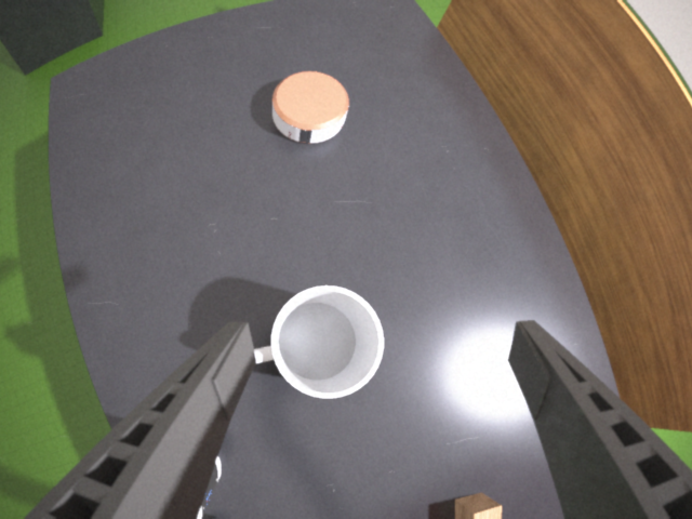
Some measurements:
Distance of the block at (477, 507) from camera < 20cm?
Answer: Nope.
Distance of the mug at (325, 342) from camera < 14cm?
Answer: Nope.
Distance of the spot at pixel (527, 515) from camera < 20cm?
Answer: Nope.
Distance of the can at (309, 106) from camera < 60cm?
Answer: Yep.
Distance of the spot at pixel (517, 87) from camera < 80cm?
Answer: Yep.
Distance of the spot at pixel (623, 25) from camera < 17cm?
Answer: Nope.
